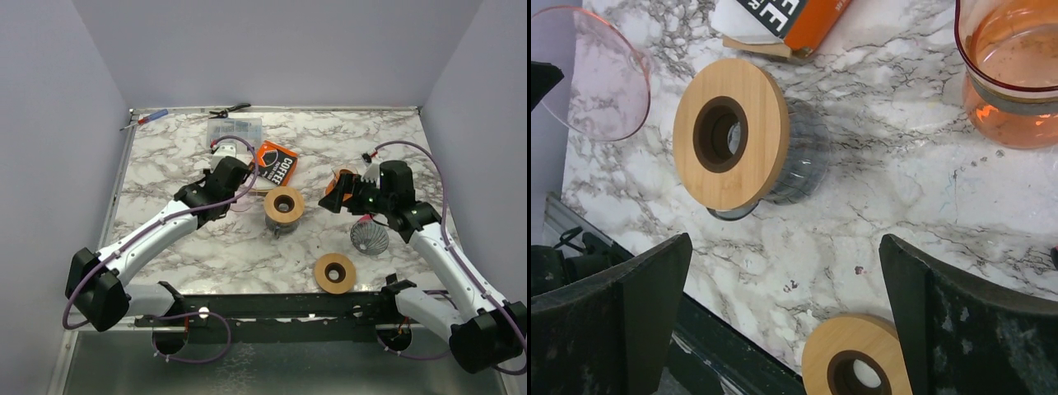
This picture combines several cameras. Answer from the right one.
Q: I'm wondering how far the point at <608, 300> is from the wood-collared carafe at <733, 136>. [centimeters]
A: Somewhere around 20.9 cm.
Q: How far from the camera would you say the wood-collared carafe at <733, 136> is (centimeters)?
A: Close to 27.8 cm.
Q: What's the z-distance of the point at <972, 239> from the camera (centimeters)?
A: The depth is 25.6 cm.
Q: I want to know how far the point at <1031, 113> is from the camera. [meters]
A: It's roughly 0.168 m from the lens.
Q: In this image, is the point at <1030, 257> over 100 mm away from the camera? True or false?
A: true
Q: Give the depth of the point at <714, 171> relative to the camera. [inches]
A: Roughly 10.3 in.
